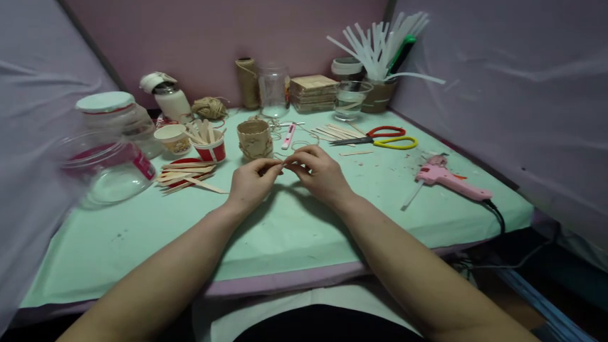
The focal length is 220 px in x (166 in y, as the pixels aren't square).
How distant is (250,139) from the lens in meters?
0.412

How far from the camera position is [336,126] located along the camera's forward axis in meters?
0.608

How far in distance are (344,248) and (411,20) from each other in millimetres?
636

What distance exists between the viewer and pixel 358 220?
34.2cm

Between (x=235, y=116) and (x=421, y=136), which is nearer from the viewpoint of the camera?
(x=421, y=136)

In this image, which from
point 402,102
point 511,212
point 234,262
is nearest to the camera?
point 234,262

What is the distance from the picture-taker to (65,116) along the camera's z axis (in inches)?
13.40

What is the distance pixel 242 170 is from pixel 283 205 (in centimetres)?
11.6

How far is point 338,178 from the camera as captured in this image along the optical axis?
0.346 metres

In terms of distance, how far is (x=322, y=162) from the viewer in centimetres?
34.6

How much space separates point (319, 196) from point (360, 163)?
0.190 m

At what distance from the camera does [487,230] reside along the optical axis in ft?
1.412

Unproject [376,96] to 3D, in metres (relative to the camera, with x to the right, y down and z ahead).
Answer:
(0.199, -0.273, 0.628)

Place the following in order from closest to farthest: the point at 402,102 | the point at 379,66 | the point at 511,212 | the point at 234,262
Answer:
1. the point at 234,262
2. the point at 511,212
3. the point at 379,66
4. the point at 402,102

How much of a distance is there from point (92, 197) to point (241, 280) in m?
0.356

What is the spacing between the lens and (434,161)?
0.488 m

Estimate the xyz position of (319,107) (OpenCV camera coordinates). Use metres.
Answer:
(0.048, -0.257, 0.671)

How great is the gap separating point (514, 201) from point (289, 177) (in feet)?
1.216

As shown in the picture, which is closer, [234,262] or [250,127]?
[234,262]

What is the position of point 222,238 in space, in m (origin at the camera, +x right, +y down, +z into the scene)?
(-0.112, 0.122, 0.312)

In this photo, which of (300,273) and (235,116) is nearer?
(300,273)

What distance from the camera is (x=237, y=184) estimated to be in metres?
0.345

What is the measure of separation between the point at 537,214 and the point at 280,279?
0.452 metres
